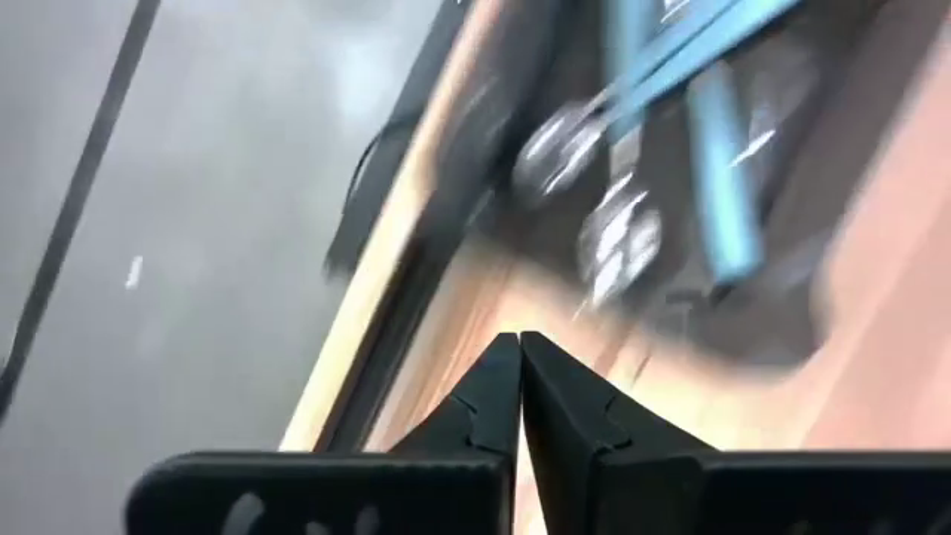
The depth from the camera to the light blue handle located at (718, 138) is 7.9 inches.
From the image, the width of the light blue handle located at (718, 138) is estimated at 0.8 inches.
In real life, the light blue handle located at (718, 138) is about 3.6 inches long.
